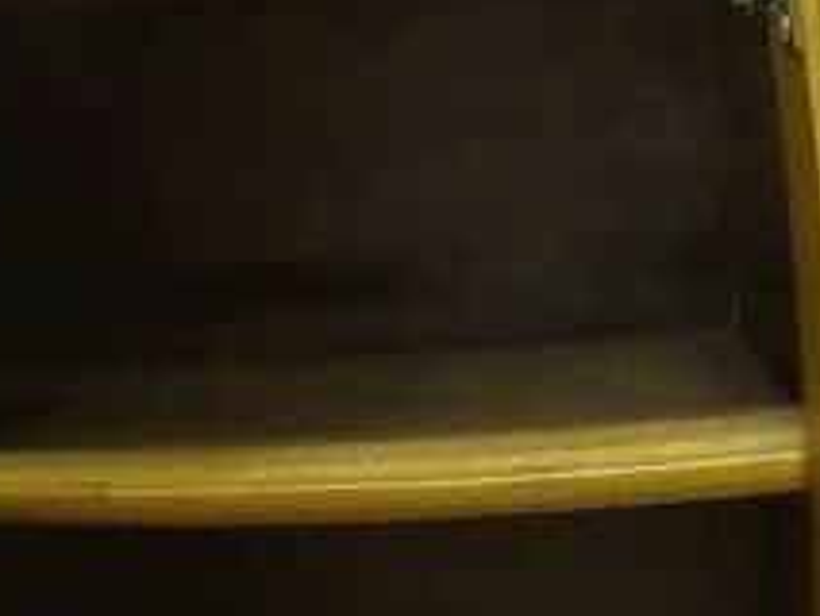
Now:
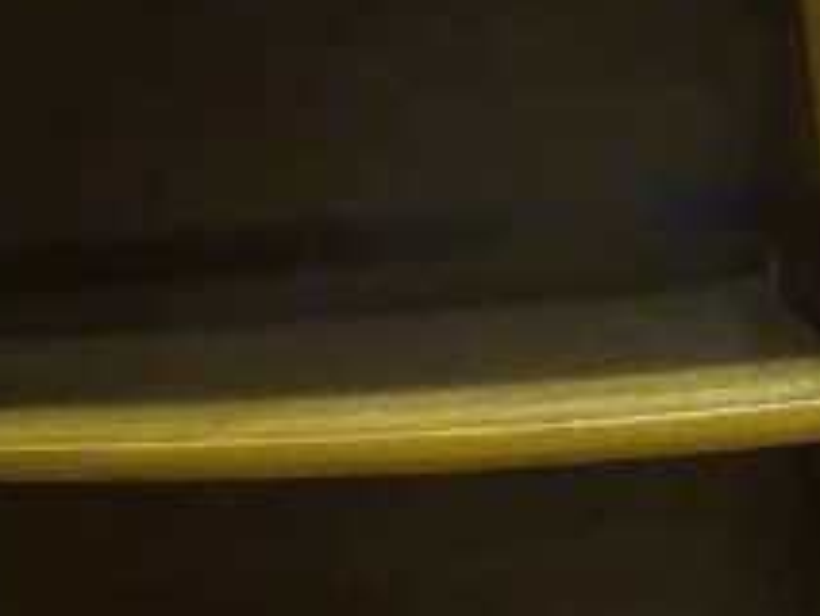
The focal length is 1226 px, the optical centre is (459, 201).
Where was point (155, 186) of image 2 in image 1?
[145, 228]
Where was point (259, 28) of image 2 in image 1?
[248, 76]
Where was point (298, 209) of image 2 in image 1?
[284, 252]
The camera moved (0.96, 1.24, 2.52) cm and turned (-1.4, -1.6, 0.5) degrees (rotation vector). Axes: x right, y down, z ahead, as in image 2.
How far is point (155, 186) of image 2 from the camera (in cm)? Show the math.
Same point in image 1: (145, 228)
Lens distortion: small
With the camera's turn undone = (145, 228) rotated by (1.4, 1.6, -0.5) degrees = (181, 201)
Shift in x = 181 - 155 = 26 px
Pixels from centre = 181 - 459 = -278 px
Depth = (focal length * move right - pixels from centre * move ahead) / shift = (1226 * 0.96 - (-278) * 2.52) / 26 = (1176.96 - (-700.56)) / 26 = 1877.52 / 26 = 72.2 cm
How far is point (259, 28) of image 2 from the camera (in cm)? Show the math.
Same point in image 1: (248, 76)
Lens distortion: too large to triangulate
Depth by eye ≈ 71.5 cm
